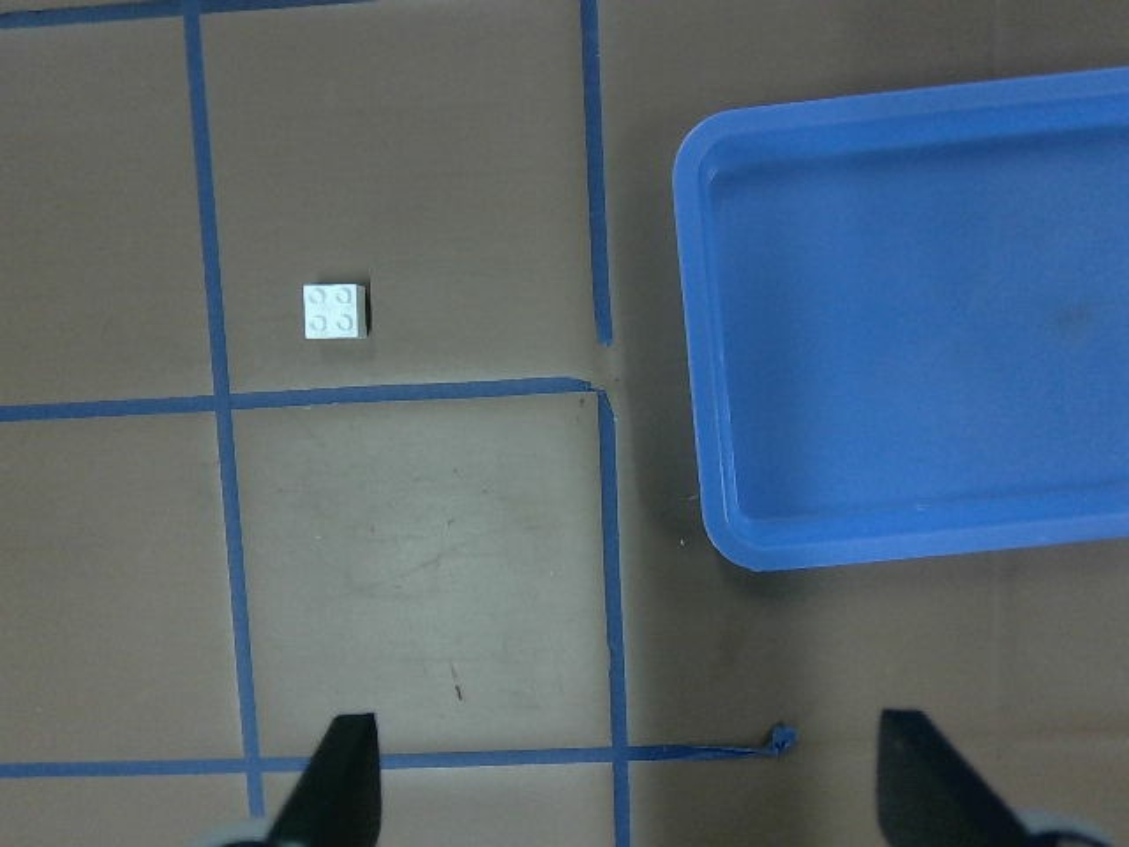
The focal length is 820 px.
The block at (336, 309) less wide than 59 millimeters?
Yes
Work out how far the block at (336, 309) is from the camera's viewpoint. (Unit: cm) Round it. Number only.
50
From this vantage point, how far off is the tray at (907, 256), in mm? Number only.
493
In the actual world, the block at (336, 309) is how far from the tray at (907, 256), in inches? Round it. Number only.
14
